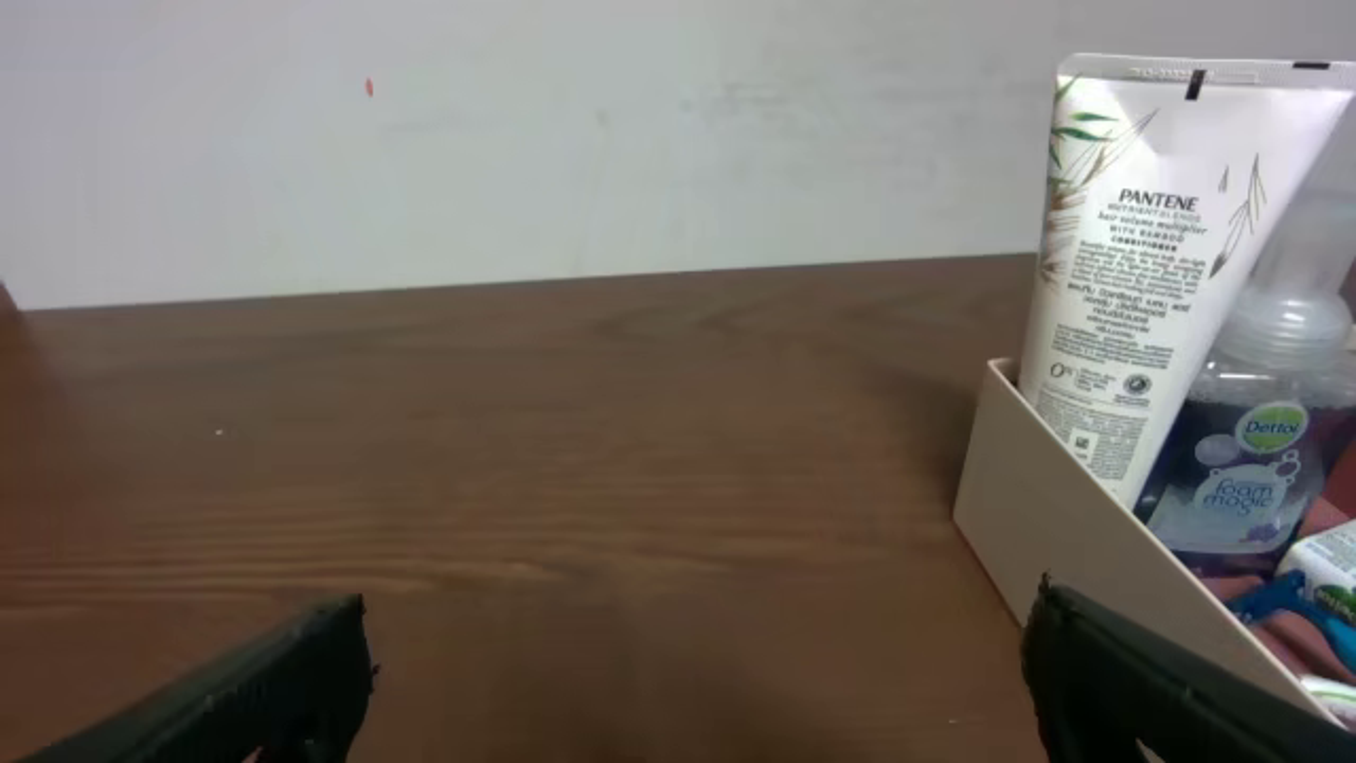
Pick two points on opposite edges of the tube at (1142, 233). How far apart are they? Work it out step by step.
Physical span ~ 6.9 cm
Edges: (1048, 183), (1240, 286)
Apparent span = sqrt((1240 - 1048)**2 + (286 - 183)**2) = 218 px
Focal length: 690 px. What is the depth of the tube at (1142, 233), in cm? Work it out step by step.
Distance from the camera = focal length * physical span / apparent span = 690 * 6.9 / 218 = 21.8 cm
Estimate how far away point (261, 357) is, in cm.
51.0
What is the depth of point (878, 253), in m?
0.62
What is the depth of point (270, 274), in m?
0.59
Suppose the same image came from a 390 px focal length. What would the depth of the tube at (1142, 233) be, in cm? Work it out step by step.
Distance from the camera = focal length * physical span / apparent span = 390 * 6.9 / 218 = 12.3 cm
